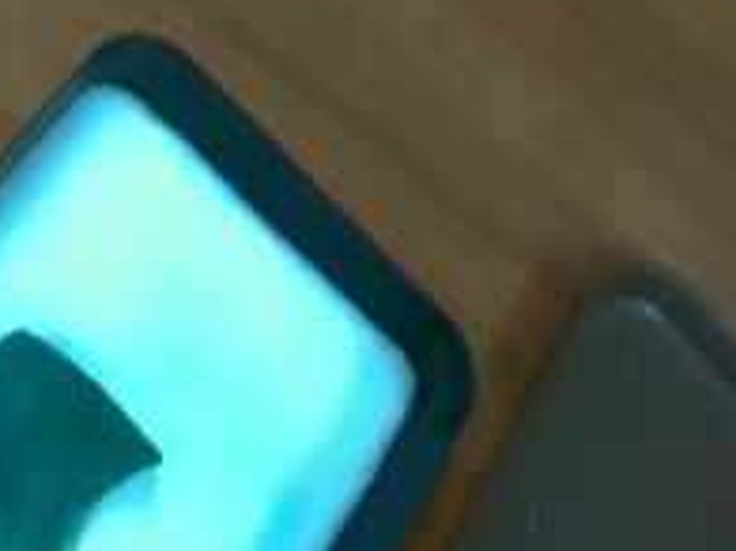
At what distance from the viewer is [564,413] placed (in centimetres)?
53.6

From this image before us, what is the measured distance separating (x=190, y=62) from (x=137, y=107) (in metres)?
0.032

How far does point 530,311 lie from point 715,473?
0.120 meters

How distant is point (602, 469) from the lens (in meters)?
0.540

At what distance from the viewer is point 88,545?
15.40 inches

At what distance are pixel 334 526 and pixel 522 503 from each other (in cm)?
9.5

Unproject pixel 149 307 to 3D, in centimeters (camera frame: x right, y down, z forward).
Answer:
(-7.8, 1.1, 42.7)

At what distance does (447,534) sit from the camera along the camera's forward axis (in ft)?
1.599

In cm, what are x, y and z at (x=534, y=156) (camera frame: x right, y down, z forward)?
(7.1, -5.2, 56.7)

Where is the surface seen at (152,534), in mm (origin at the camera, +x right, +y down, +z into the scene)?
(-73, 87, 406)

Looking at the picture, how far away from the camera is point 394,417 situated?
478 millimetres

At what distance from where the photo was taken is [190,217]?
445 millimetres

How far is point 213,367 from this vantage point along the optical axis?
43.6 centimetres

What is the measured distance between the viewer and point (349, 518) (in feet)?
1.490

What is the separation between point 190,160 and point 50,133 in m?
0.054

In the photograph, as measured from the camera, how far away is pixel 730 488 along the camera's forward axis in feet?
1.915
